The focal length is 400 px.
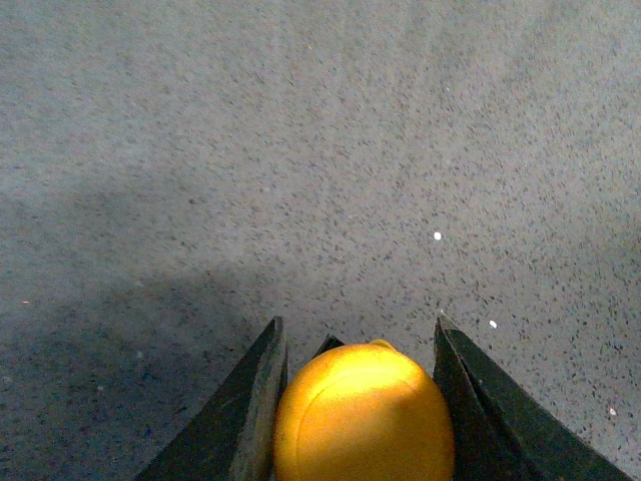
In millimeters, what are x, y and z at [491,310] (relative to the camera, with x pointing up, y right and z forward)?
(-35, 95, 220)

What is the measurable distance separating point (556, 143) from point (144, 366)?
0.986 feet

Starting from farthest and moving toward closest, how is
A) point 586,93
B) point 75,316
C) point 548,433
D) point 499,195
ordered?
point 586,93 → point 499,195 → point 75,316 → point 548,433

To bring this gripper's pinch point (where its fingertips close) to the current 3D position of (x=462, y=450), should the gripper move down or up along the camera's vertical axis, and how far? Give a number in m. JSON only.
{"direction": "down", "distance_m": 0.021}

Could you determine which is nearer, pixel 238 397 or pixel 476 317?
pixel 238 397

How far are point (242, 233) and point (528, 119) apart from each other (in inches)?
8.88

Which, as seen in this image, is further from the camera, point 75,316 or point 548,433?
point 75,316

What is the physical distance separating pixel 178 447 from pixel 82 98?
0.953 feet

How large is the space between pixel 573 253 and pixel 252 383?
239mm

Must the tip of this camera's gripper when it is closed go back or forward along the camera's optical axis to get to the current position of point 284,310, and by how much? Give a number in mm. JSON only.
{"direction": "forward", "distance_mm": 110}

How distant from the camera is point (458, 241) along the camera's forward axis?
239 millimetres

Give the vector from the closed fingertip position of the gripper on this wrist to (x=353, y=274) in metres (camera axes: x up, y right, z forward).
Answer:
(0.006, 0.009, 0.122)

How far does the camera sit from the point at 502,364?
20.7cm

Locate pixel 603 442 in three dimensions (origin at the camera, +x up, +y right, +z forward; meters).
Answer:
(-0.095, 0.138, 0.193)

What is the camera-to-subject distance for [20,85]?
0.28 metres

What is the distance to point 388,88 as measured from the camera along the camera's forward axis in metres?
0.30

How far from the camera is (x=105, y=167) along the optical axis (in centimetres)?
24.8

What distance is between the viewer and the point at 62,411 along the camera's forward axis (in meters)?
0.18

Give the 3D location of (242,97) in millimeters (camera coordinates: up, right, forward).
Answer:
(106, -55, 285)

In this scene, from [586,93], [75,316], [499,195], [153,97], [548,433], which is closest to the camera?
[548,433]

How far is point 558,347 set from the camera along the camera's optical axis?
0.21 m

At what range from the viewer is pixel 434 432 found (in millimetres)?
76

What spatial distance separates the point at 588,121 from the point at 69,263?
0.36 meters

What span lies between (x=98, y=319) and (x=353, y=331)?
0.428 ft

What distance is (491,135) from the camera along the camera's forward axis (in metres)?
0.28

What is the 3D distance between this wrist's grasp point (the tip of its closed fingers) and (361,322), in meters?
0.11

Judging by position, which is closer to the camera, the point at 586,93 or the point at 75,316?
the point at 75,316
